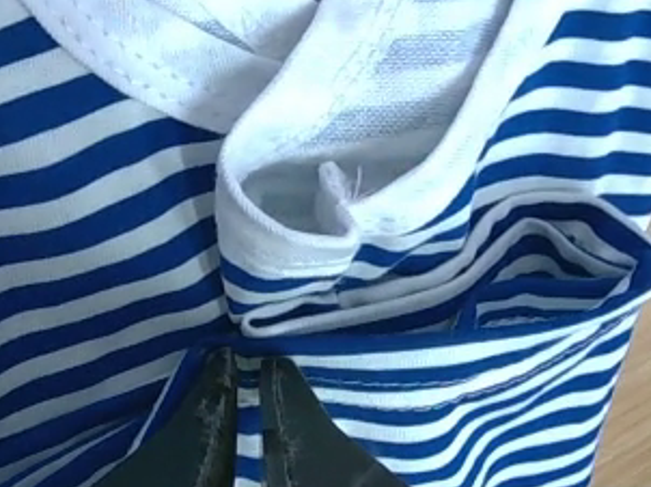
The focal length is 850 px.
The spot at 477,229 is how far from the camera, in inches?
=> 6.6 inches
Find the distance between the spot at 313,20 and the camera. Answer in inches.
=> 4.9 inches
Of the spot at 589,117 and the spot at 274,393, which sits deeper in the scene?
=> the spot at 589,117
is the spot at 621,235 behind the spot at 225,416 depth-wise
=> yep
